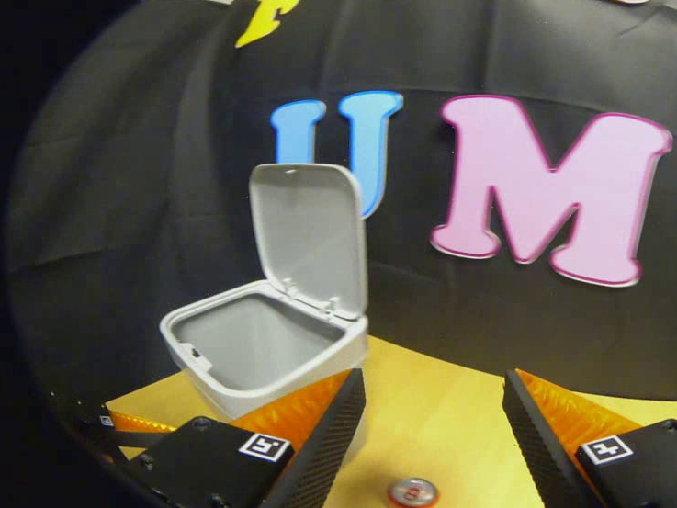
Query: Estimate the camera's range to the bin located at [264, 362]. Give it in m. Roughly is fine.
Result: 0.48 m.
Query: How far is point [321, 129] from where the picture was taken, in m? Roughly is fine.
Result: 0.58 m.
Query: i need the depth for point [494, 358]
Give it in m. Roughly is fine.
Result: 0.52 m.
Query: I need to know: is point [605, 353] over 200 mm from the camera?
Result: Yes.
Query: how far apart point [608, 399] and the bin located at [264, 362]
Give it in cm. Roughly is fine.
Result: 72 cm.
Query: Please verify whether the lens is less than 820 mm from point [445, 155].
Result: Yes.
